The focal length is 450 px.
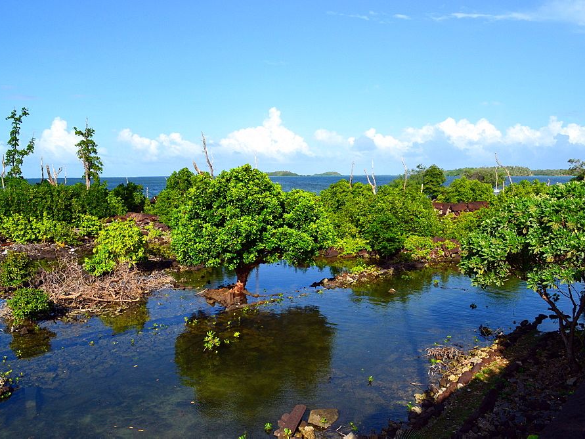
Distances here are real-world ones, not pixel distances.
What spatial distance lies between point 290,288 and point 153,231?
38.3 feet

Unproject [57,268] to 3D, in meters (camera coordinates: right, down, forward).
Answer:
(-16.96, 3.53, 32.38)

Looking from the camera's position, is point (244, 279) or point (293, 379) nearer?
point (293, 379)

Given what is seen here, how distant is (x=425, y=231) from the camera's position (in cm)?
3546

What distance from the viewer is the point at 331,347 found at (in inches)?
743

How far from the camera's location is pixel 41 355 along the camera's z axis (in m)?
17.8

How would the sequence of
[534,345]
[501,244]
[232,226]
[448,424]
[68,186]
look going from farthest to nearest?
1. [68,186]
2. [232,226]
3. [534,345]
4. [501,244]
5. [448,424]

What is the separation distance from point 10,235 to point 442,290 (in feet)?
123

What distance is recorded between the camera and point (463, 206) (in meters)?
65.3

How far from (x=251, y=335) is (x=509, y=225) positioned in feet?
37.8

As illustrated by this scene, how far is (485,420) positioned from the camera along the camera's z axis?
12.0m

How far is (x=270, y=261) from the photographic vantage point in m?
24.1

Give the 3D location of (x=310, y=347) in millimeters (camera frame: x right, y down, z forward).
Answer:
(739, 5372, 18900)

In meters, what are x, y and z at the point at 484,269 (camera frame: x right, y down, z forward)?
(6.63, 1.71, 15.63)

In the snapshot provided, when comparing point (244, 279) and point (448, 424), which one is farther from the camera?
point (244, 279)

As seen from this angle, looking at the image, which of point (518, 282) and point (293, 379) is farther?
point (518, 282)

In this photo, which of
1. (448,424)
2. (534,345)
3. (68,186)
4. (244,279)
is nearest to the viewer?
(448,424)

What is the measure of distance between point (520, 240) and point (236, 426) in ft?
34.2

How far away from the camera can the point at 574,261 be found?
45.5 feet

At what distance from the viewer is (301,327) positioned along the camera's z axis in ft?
70.1

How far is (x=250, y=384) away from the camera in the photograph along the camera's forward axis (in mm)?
15469

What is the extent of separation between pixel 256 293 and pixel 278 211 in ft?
21.0

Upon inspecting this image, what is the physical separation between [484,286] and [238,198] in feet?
40.7
